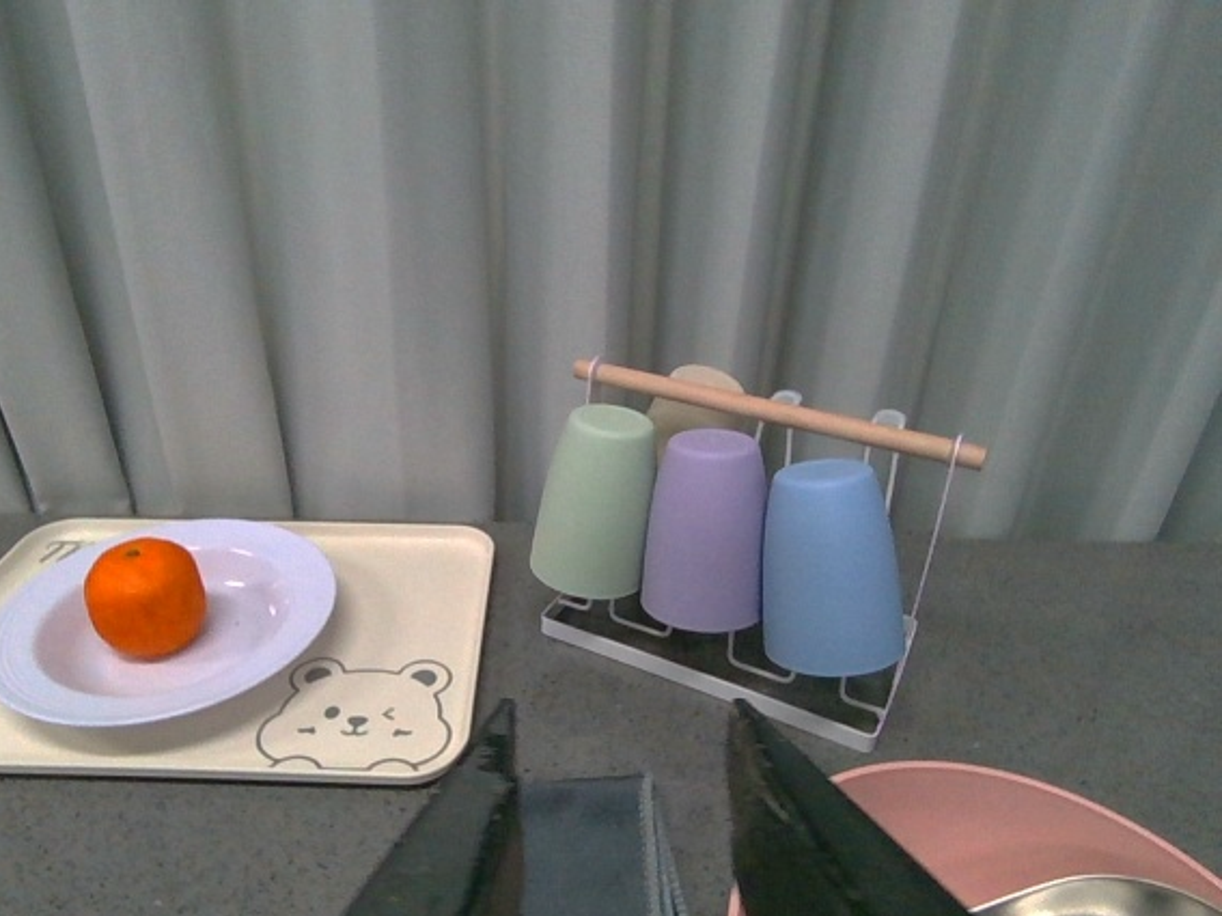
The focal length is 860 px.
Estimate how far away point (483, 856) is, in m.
0.076
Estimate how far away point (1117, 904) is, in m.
0.315
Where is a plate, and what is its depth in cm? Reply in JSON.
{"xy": [50, 669], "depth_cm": 54.0}
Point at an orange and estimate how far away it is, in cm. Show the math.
Position in the image: (141, 591)
Endpoints: (126, 541), (164, 656)
Size in pixels = sqrt((164 - 126)^2 + (656 - 541)^2) = 121 px
Actual size: about 7.9 cm
Depth = focal length * actual size / size in pixels = 860 * 7.9 / 121 = 56.1 cm
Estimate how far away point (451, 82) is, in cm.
57.6
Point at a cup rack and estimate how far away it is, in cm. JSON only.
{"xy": [845, 710], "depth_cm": 53.0}
